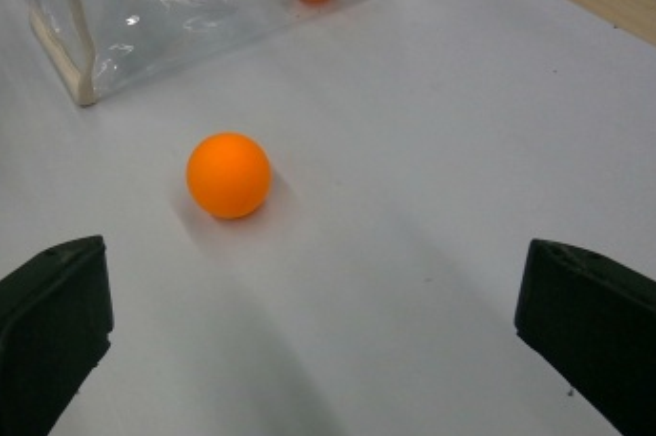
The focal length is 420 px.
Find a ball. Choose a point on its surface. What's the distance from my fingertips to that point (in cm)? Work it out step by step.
Where the fingertips would meet: at (308, 250), depth ~ 11.2 cm
Ball: at (227, 176), depth ~ 18.0 cm
Ahead = object depth - fingertip depth = 18.0 - 11.2 = 6.8 cm
Right of the fingertips ~ -2.9 cm
Down from the fingertips ~ -2.8 cm
Distance = sqrt(ahead**2 + right**2 + down**2) = sqrt(6.8**2 + (-2.9)**2 + (-2.8)**2) = 7.9 cm
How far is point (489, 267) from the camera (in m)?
0.190
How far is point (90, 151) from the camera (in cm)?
23.0
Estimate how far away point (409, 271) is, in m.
0.190
